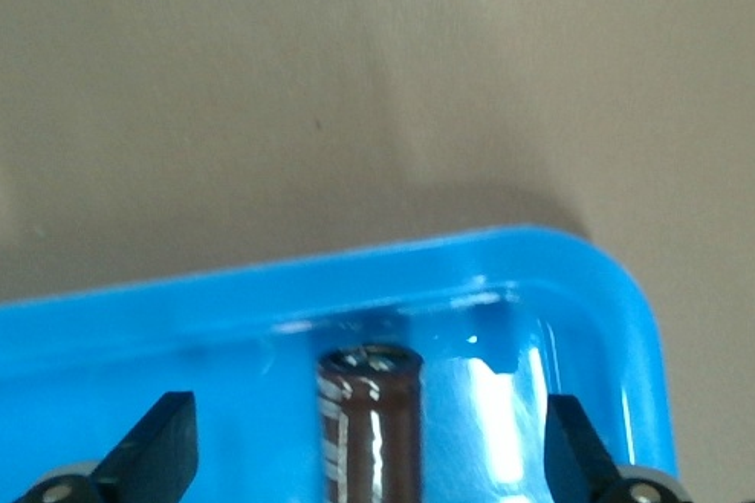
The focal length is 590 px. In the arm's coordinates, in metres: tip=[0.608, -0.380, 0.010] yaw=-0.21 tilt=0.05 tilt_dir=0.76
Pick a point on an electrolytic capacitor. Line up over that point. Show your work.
Electrolytic capacitor: at (369, 454)
Spot straight below the gripper: (371, 426)
Offset right in the image: about -0.001 m
Offset up in the image: about -0.002 m
Image right, in the arm's axes = (cos(yaw), sin(yaw)) = (cos(-0.21), sin(-0.21)) = (0.978, -0.208)
Image up, in the arm's axes = (-sin(yaw), cos(yaw)) = (0.208, 0.978)
Move = offset right * image right + offset up * image up = -0.001 * (0.978, -0.208) + (-0.002) * (0.208, 0.978) = (-0.001, -0.002) m
Target = tip + move = (0.608, -0.380) + (-0.001, -0.002) = (0.607, -0.382) m
Distance to move = sqrt((-0.001)^2 + (-0.002)^2) = 0.002 m
Lined up before moving (within 0.02 m)? 0.002 < 0.02, so yes
